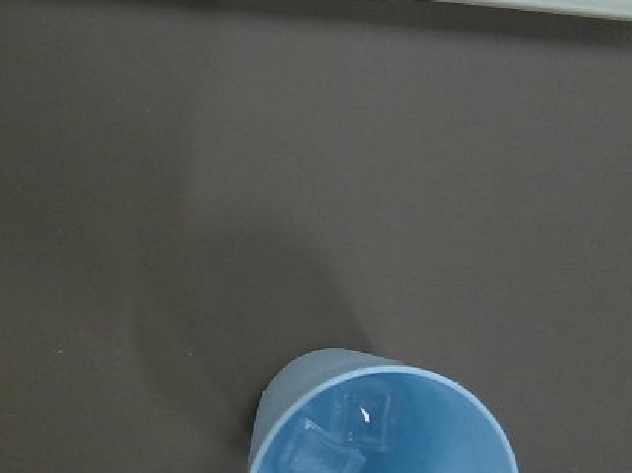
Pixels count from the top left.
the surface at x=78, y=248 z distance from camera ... 10.0 inches.
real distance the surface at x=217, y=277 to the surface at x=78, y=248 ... 2.0 inches.
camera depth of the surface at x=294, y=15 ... 10.5 inches.
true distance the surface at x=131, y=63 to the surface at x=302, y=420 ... 5.7 inches.
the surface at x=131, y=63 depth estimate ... 10.1 inches.
